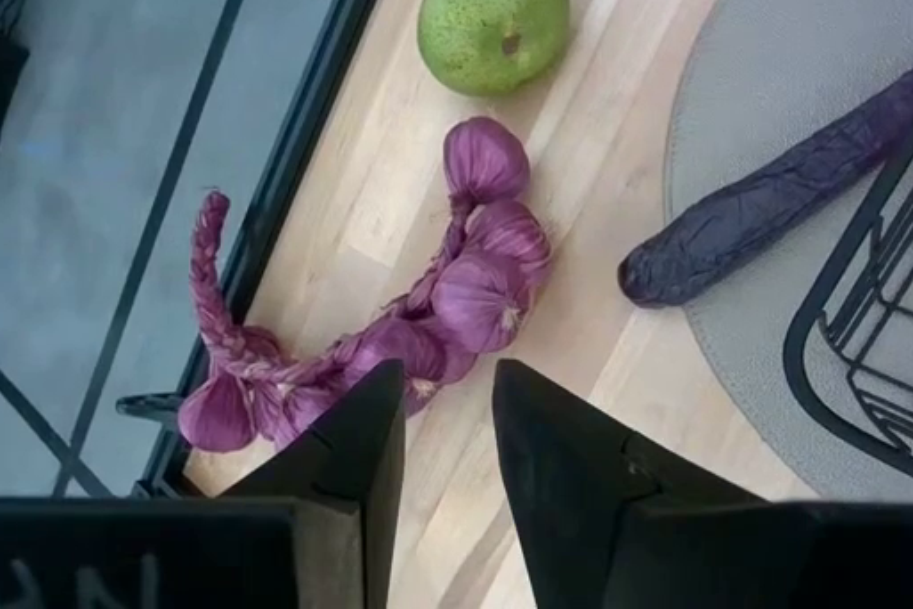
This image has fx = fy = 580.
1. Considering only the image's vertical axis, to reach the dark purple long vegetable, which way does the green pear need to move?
down
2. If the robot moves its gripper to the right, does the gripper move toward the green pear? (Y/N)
Y
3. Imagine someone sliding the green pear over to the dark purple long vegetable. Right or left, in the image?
right
